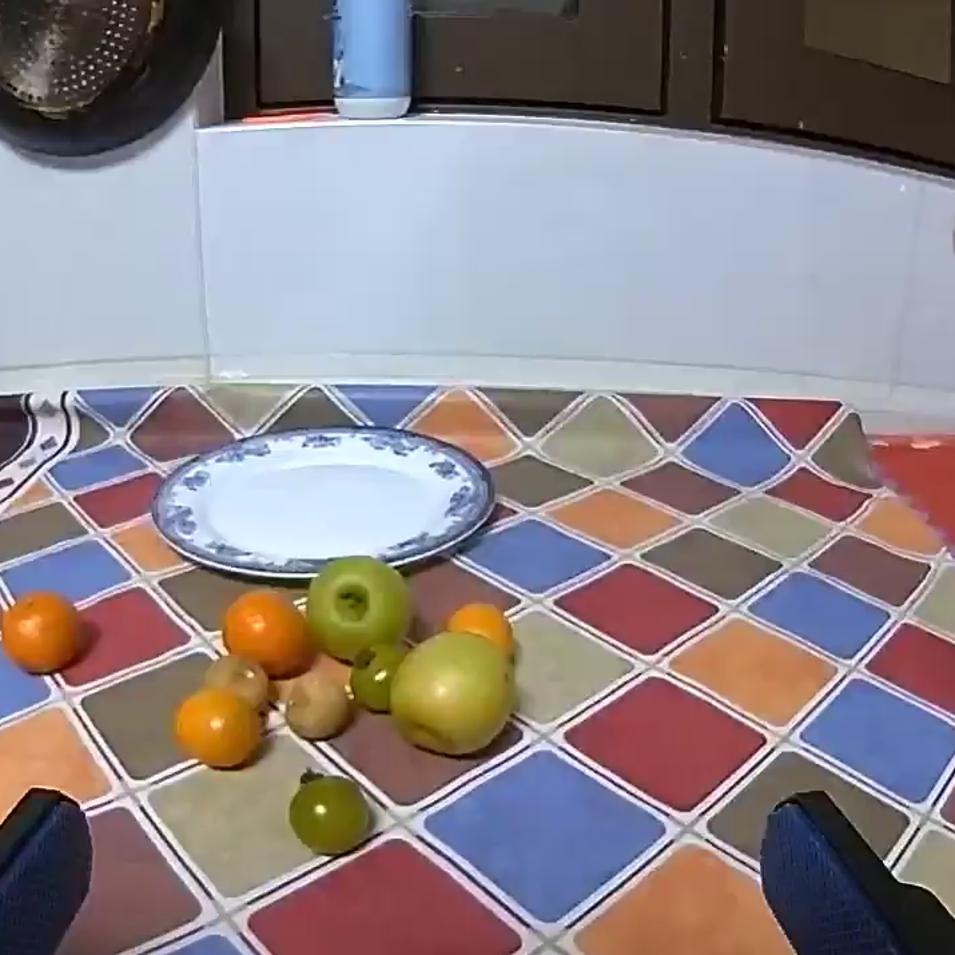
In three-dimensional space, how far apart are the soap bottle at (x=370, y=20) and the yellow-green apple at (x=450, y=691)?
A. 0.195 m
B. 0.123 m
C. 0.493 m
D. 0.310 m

C

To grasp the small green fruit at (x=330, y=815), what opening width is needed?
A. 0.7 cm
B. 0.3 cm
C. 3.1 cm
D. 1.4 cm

C

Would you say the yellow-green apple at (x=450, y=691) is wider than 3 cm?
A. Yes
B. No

A

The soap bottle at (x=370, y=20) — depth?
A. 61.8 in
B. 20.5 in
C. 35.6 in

B

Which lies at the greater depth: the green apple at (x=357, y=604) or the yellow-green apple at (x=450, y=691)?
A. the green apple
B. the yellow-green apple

A

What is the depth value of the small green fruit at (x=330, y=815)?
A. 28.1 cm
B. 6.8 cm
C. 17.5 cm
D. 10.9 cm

A

